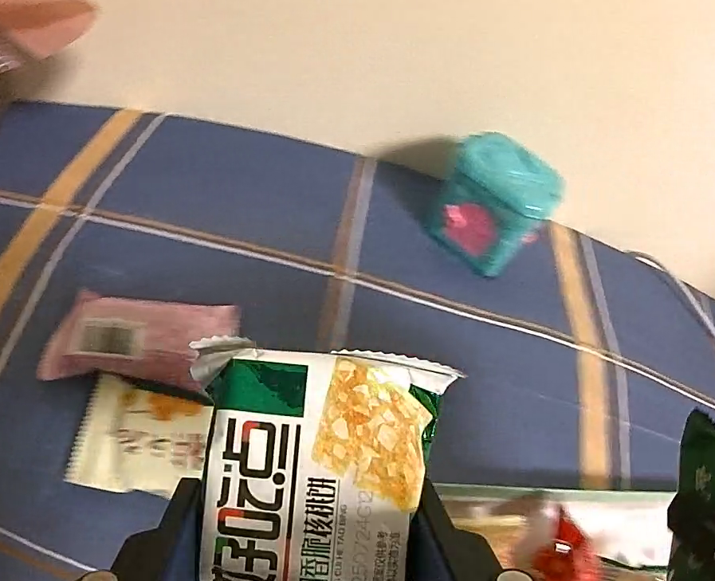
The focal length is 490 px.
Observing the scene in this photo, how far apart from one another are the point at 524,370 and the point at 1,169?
1.491 ft

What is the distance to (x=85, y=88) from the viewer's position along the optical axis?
0.402 m

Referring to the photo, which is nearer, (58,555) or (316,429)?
(316,429)

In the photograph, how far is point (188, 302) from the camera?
11.76 inches

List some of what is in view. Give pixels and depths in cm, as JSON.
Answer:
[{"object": "pink packet", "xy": [136, 343], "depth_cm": 23.7}, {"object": "cream packet", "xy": [136, 441], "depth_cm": 22.3}]

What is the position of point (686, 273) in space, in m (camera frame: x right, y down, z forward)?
(0.402, -0.036, 0.502)

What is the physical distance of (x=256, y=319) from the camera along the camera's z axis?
30.4 centimetres

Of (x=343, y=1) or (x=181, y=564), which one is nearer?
(x=181, y=564)

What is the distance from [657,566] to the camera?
0.267 meters

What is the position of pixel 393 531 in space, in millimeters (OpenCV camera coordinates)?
(9, 52, 97)

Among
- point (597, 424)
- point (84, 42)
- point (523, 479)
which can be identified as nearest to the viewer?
point (523, 479)

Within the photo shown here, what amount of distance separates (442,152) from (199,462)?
348mm

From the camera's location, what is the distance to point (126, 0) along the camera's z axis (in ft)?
1.128

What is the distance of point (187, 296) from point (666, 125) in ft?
1.459

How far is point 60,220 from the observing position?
0.314m

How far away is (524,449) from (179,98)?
411 millimetres

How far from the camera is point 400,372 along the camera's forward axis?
114 millimetres

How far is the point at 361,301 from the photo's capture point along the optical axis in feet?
1.102
